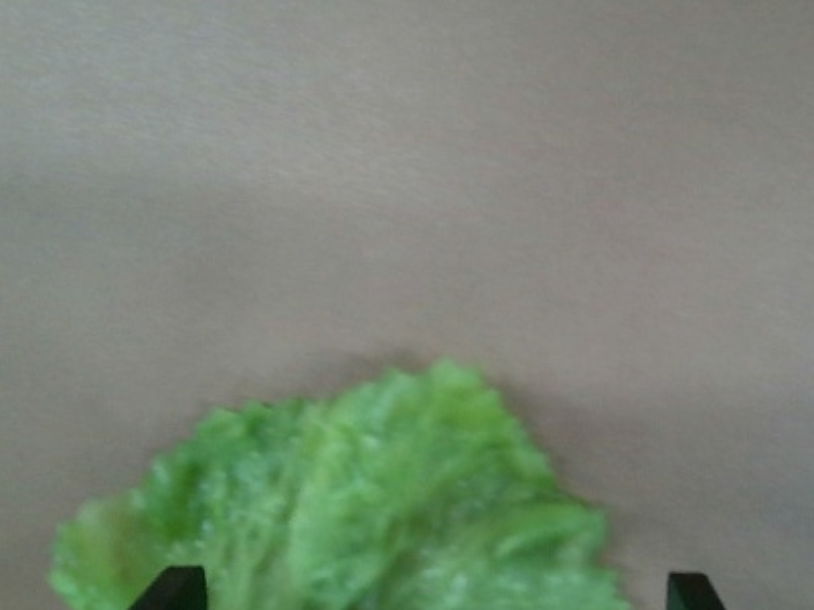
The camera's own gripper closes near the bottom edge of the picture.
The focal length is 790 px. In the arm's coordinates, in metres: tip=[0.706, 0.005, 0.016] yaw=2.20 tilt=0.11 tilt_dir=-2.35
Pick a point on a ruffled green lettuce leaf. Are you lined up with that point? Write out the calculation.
Ruffled green lettuce leaf: at (379, 566)
Going straight down, the gripper lands at: (446, 577)
Offset right in the image ~ -0.014 m
Offset up in the image ~ 0.003 m
Image right, in the arm's axes = (cos(yaw), sin(yaw)) = (cos(2.20), sin(2.20)) = (-0.589, 0.808)
Image up, in the arm's axes = (-sin(yaw), cos(yaw)) = (-0.808, -0.589)
Move = offset right * image right + offset up * image up = -0.014 * (-0.589, 0.808) + 0.003 * (-0.808, -0.589) = (0.006, -0.013) m
Goal = tip + move = (0.706, 0.005) + (0.006, -0.013) = (0.712, -0.008) m
Length of the move = sqrt(0.006**2 + (-0.013)**2) = 0.014 m
Lined up (within 0.02 m)? 0.014 < 0.02, so yes
